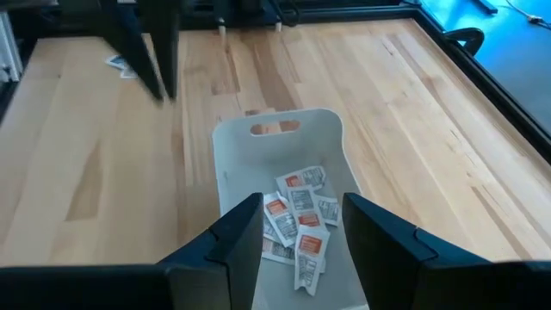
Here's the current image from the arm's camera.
Let me know the depth of the thin white packet at pixel (312, 238). Report lengths in centimeters. 29.5
Operator question: is the white tray at pixel (255, 158) on the right of the gripper? Write 1 for yes and 0 for no. 0
Measured only along the gripper's pointing direction, how far away from the fingertips is the white tray at pixel (255, 158)? Report lengths in centimeters. 22.3
By how much, and which way, is the thin white packet at pixel (312, 238) off to the side of the gripper? Report lengths in centimeters. Count right as positive. 2.3
On the wrist camera, does the arm need to shift up or down to be pointed dead at the thin white packet at pixel (312, 238)? down
